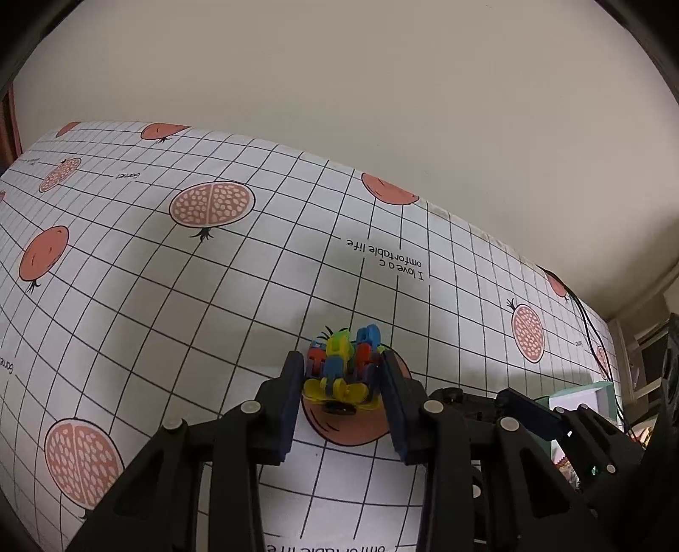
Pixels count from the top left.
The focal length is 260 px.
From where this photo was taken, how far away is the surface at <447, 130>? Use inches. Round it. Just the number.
9
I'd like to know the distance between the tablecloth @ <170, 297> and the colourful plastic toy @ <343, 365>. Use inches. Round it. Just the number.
4
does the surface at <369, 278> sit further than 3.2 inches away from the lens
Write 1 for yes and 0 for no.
1
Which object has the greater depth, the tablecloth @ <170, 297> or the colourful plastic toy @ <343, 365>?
tablecloth
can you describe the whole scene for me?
a black two-fingered gripper is over a table covered with a white cloth that has a black grid and reddish fruit printed on it. between its fingers is a small plastic thing in yellow, blue, red and green. there's a plain pale wall behind, and some dark cables and a pale green-edged box off to the right.
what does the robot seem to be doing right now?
gripping a small colourful plastic item
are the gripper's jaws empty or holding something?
they're closed in around a small multicoloured plastic object.
